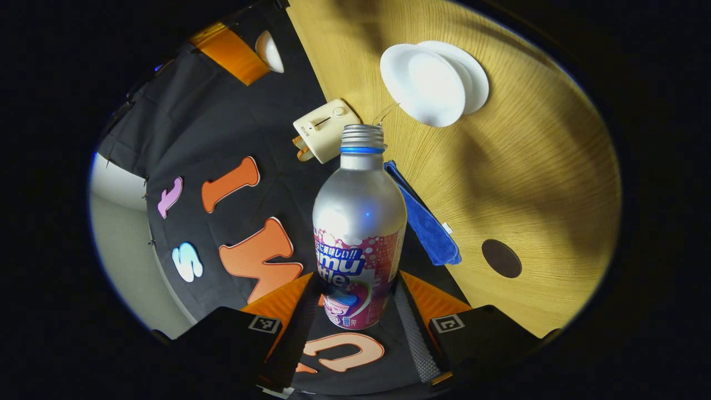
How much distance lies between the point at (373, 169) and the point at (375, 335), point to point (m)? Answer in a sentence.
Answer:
The distance separating the point at (373, 169) and the point at (375, 335) is roughly 0.603 m.
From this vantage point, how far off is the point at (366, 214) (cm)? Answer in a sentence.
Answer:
The z-distance from the camera to the point at (366, 214) is 9.0 cm.
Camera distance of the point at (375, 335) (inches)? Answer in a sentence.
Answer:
From where the picture was taken, the point at (375, 335) is about 16.5 in away.
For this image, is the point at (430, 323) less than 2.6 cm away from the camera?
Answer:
No.
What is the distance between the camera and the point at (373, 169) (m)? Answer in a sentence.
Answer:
From the viewpoint of this photo, the point at (373, 169) is 0.099 m away.
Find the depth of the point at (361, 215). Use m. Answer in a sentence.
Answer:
In this image, the depth of the point at (361, 215) is roughly 0.090 m.
